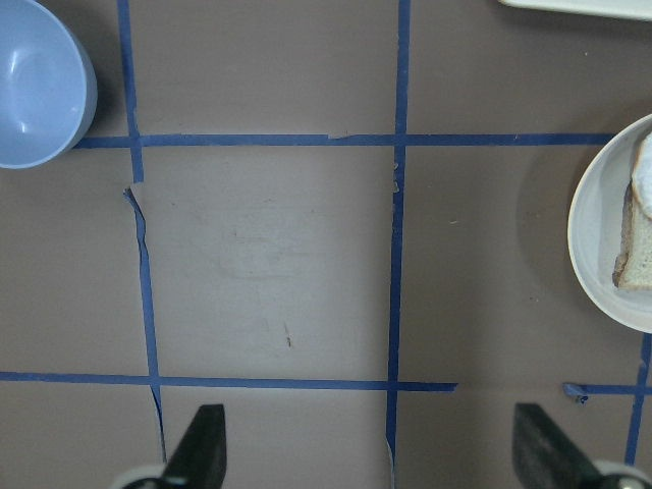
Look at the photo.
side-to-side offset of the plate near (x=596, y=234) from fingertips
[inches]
Right by 9 inches

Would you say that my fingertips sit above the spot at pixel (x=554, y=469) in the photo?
Yes

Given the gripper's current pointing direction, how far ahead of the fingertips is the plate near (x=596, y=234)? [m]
Approx. 0.27 metres

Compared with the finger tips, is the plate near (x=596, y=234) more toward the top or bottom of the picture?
Top

